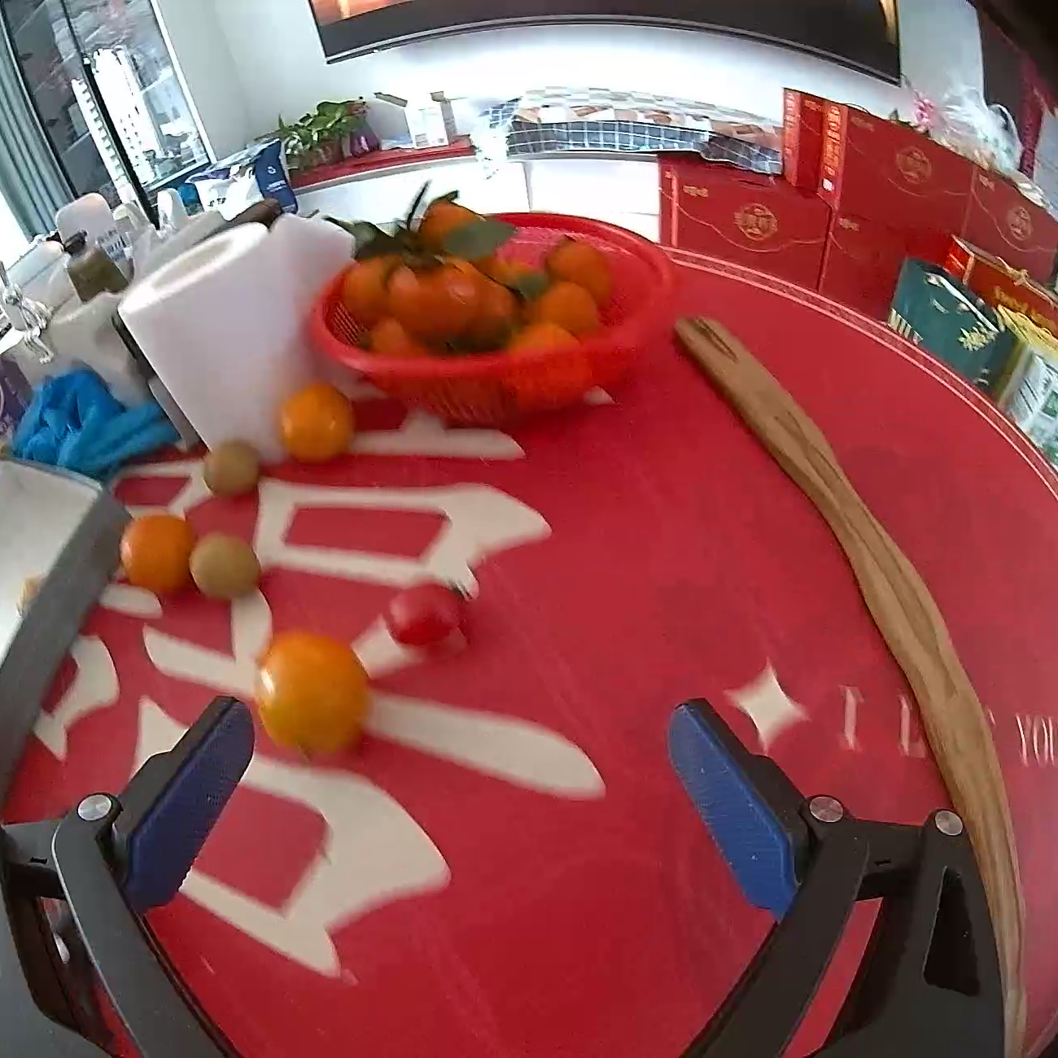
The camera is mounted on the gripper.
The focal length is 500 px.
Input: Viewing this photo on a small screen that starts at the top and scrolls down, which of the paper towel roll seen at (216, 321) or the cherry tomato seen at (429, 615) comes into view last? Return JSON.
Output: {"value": "the cherry tomato"}
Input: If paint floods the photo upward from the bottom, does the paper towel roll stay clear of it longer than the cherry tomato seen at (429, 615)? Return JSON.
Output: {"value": "yes"}
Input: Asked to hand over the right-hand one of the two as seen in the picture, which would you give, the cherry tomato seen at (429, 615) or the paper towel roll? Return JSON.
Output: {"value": "the cherry tomato"}
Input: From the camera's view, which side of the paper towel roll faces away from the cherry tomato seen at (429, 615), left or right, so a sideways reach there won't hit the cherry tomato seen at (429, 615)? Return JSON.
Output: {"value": "left"}
